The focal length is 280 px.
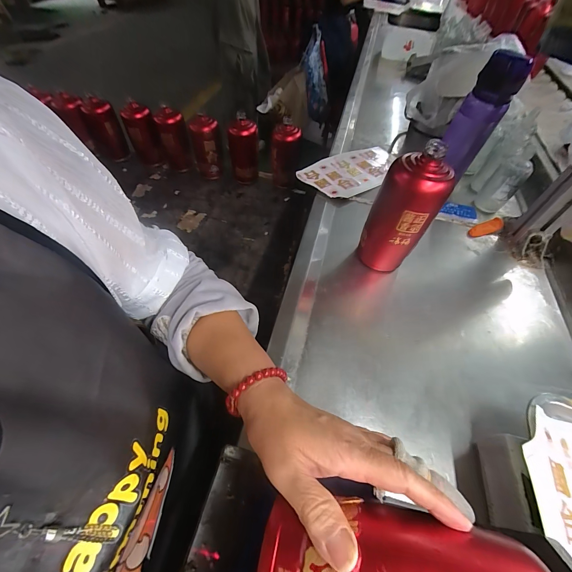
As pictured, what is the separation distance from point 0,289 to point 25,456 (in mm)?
87

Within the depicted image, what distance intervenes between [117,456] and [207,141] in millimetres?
801

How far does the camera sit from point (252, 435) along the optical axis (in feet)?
0.663

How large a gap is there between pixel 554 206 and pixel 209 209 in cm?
74.0

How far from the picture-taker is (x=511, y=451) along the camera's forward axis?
0.264 meters

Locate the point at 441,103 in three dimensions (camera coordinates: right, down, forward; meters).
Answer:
(0.381, -0.448, 0.674)

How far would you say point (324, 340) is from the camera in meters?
0.368

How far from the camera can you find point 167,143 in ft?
2.684

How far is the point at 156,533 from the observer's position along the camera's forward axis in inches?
11.17

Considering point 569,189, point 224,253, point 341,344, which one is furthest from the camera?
point 224,253

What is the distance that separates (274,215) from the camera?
0.796 metres

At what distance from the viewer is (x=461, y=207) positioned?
57.5cm

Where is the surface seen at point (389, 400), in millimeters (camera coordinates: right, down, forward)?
(124, 137, 328)

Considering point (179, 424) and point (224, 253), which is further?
point (224, 253)

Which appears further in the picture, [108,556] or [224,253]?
[224,253]

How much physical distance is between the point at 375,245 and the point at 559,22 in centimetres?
32.2

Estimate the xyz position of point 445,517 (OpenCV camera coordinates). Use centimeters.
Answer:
(9.8, 14.1, 16.8)

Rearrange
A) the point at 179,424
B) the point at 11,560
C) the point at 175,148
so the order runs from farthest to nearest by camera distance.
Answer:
the point at 175,148
the point at 179,424
the point at 11,560

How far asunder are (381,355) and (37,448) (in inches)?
13.17

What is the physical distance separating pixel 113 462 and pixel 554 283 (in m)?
0.636

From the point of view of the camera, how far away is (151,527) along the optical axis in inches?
10.95

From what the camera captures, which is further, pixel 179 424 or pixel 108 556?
pixel 179 424

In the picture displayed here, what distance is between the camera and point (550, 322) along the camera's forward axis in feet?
1.400
